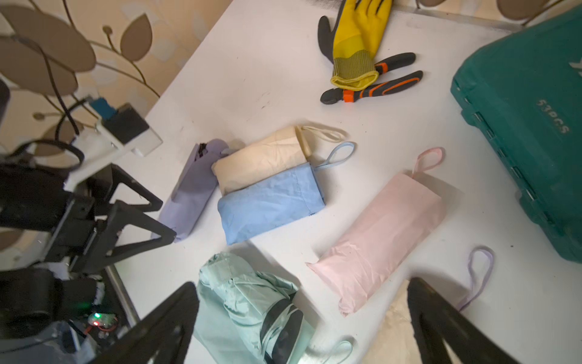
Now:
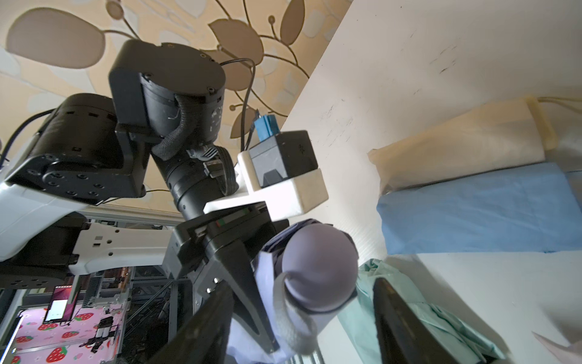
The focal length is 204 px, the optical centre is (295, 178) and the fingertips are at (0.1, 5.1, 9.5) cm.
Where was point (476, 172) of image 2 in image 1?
[277, 172]
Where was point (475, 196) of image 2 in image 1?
[275, 185]
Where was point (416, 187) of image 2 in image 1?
[245, 187]
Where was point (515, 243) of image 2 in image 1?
[296, 211]
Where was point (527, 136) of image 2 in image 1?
[296, 147]
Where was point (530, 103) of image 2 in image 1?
[296, 130]
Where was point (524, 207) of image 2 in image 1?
[297, 187]
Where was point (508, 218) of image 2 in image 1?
[290, 196]
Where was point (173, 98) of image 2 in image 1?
out of view
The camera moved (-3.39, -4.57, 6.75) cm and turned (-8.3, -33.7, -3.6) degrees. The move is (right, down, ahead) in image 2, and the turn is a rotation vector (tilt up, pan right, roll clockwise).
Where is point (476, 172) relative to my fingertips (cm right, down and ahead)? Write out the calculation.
Match in image 1: (277, 172)
Lens distortion: small
With the camera's turn undone = (277, 172) rotated by (8.3, 33.7, 3.6) degrees = (409, 141)
Parallax in x = 409 − 476 = -67 px
Pixels from centre = 409 − 295 = 114 px
Depth = (focal length × move right − pixels from centre × move ahead) / parallax = (204 × (-3.39) − 114 × 6.75) / (-67) = (-691.56 − 769.5) / (-67) = -1461.06 / (-67) = 21.8 cm
Right of the camera = (x − centre x) × depth / focal length = (476 − 295) × 21.8 / 204 = 19.3 cm
Down from the camera = (y − centre y) × depth / focal length = (172 − 178) × 21.8 / 204 = -0.6 cm
From the fingertips = (right, down, depth) − fingertips = (19.3, -0.6, 21.8) − (0.1, 5.1, 9.5) = (19.2, -5.7, 12.3) cm
Would closing now pinch that exact spot? no
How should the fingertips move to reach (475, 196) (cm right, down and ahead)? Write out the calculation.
Match in image 1: (275, 185)
Lens distortion: small
With the camera's turn undone = (275, 185) rotated by (8.3, 33.7, 3.6) degrees = (405, 156)
Parallax in x = 405 − 475 = -70 px
Pixels from centre = 405 − 295 = 110 px
Depth = (focal length × move right − pixels from centre × move ahead) / parallax = (204 × (-3.39) − 110 × 6.75) / (-70) = (-691.56 − 742.5) / (-70) = -1434.06 / (-70) = 20.5 cm
Right of the camera = (x − centre x) × depth / focal length = (475 − 295) × 20.5 / 204 = 18.1 cm
Down from the camera = (y − centre y) × depth / focal length = (196 − 178) × 20.5 / 204 = 1.8 cm
From the fingertips = (right, down, depth) − fingertips = (18.1, 1.8, 20.5) − (0.1, 5.1, 9.5) = (18.0, -3.3, 11.0) cm
Would closing now pinch that exact spot? no
